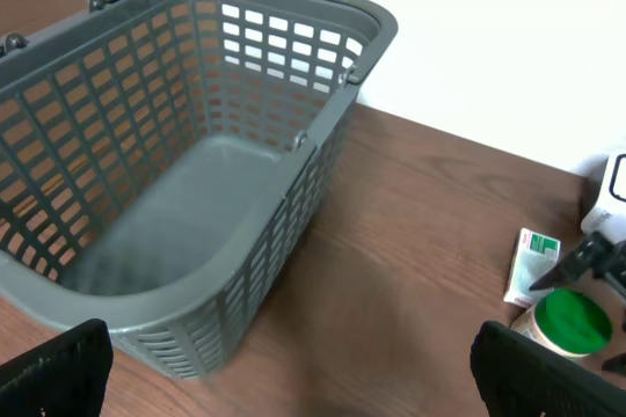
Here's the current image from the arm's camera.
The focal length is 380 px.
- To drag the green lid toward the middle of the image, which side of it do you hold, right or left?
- left
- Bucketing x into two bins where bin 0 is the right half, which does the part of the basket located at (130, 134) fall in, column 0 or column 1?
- column 1
